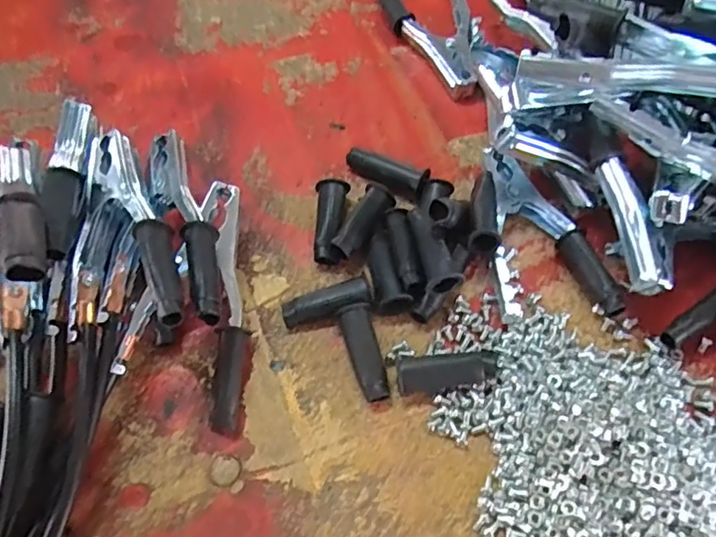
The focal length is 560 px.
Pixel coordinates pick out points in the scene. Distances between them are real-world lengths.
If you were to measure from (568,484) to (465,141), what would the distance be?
0.26m

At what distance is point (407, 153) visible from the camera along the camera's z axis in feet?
1.47

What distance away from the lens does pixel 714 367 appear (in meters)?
0.37

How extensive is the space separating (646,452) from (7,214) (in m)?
0.37

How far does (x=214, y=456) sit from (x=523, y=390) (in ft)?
0.64

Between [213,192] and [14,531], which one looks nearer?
[14,531]

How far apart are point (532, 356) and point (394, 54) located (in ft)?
0.96

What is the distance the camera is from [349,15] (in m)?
0.52

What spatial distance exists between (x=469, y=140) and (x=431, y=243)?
126 mm

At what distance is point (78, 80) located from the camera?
47.3cm

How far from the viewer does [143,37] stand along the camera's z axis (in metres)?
0.50

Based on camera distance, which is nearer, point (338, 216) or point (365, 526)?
point (365, 526)

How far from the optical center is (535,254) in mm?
405

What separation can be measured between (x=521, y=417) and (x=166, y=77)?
0.39 meters

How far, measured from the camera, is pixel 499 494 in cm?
32.3

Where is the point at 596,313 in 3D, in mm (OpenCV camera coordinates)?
(162, 31, 385)

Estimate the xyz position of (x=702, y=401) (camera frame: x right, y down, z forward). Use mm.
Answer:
(214, 83, 354)

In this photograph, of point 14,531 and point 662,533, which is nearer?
point 14,531

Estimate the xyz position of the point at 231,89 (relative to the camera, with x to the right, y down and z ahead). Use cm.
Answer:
(-10.7, -15.2, 46.8)

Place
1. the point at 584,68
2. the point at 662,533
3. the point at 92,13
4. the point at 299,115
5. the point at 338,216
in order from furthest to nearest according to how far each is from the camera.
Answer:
the point at 92,13
the point at 299,115
the point at 338,216
the point at 584,68
the point at 662,533

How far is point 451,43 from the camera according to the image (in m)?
0.48

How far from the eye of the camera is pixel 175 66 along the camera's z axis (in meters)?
0.48

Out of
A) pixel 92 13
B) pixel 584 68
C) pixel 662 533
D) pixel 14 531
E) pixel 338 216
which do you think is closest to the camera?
pixel 14 531
